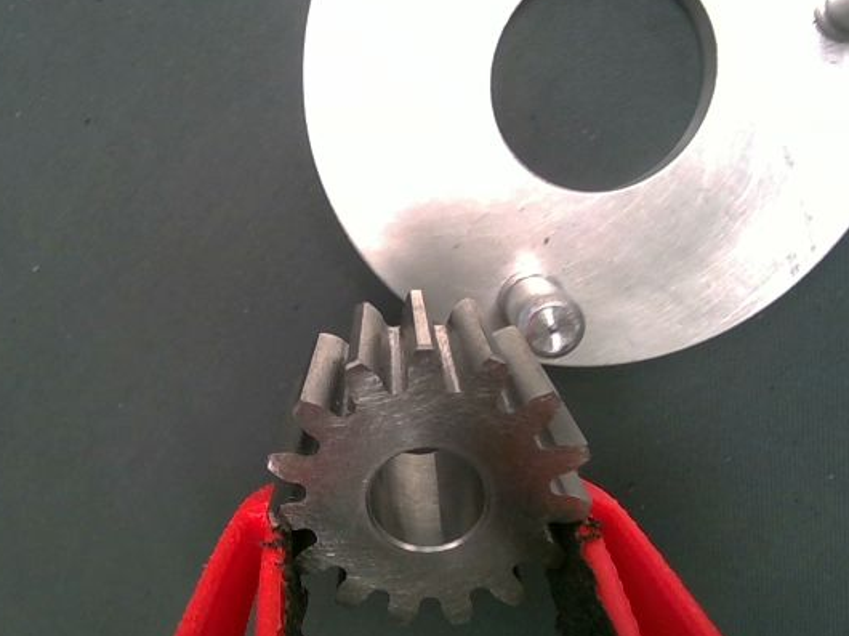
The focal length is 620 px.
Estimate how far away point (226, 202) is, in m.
0.160
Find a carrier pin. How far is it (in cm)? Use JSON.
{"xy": [540, 313], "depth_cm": 13.8}
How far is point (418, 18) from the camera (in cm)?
13.9
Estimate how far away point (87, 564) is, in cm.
19.4
